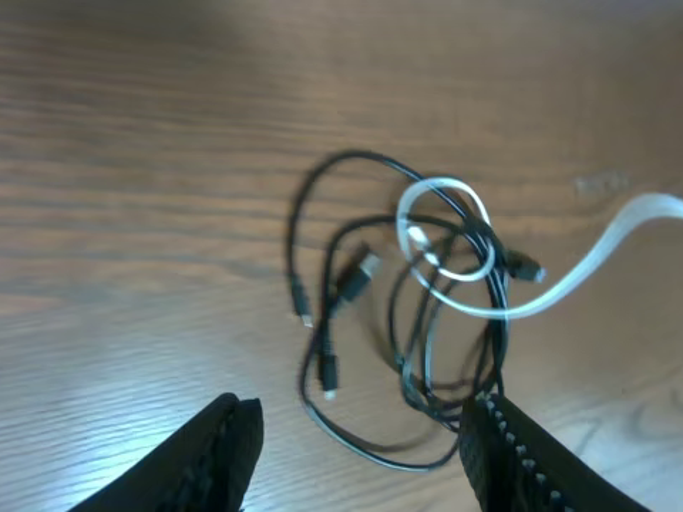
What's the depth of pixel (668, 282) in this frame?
47.2 cm
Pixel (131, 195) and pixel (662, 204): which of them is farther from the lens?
pixel (662, 204)
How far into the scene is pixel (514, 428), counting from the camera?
7.6 cm
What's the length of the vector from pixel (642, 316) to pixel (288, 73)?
41.4 cm
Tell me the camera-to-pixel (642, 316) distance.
45.1 cm
